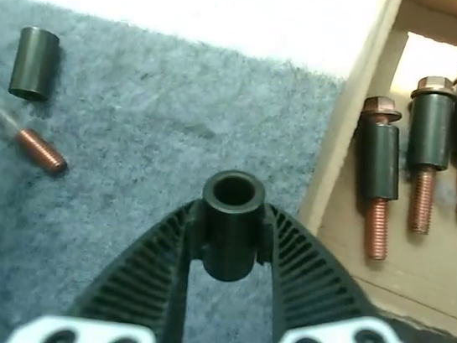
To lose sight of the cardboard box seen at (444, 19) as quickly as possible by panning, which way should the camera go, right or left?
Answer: left
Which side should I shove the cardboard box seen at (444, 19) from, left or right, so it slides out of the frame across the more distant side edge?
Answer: right
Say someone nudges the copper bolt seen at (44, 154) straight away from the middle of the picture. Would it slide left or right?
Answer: left
